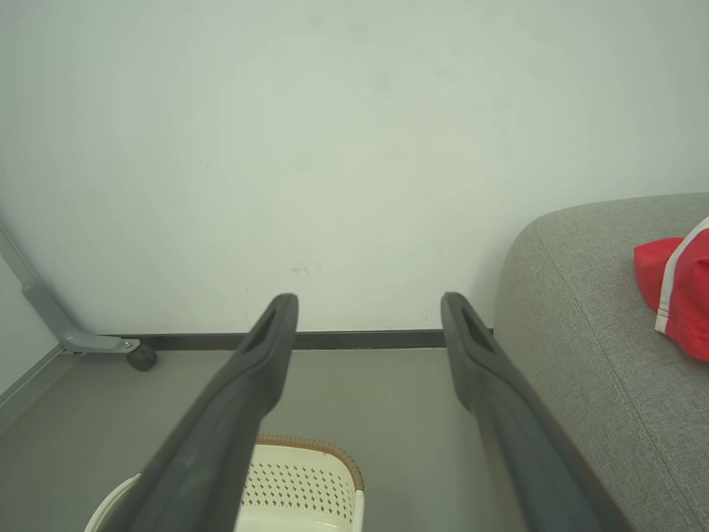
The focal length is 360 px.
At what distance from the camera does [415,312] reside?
70.8 centimetres

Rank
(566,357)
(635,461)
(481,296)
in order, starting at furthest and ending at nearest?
(481,296), (566,357), (635,461)

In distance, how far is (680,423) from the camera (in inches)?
7.94

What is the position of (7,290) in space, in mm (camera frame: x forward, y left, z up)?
(798, 728, -51)

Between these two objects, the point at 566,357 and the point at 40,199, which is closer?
the point at 566,357

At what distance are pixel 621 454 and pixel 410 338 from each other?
52.4 cm

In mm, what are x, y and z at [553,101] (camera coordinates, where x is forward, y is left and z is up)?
(476, -265, 219)

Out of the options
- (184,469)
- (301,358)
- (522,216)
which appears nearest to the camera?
(184,469)

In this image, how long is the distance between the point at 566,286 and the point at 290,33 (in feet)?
1.544

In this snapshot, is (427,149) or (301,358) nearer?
(427,149)

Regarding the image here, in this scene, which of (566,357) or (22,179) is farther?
(22,179)

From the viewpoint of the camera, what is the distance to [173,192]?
679 millimetres

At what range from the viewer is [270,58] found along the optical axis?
0.532 metres

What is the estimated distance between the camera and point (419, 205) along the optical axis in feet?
1.950

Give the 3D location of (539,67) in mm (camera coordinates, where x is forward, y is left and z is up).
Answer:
(461, -237, 253)

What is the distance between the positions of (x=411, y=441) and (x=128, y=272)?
668 mm

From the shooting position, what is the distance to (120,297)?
0.845 metres

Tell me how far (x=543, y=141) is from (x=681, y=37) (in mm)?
185

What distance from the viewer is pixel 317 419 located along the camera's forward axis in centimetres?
64.9

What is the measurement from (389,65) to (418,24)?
5.8 cm

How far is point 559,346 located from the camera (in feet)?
1.053

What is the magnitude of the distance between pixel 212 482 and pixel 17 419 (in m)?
1.051

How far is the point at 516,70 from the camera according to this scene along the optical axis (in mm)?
470
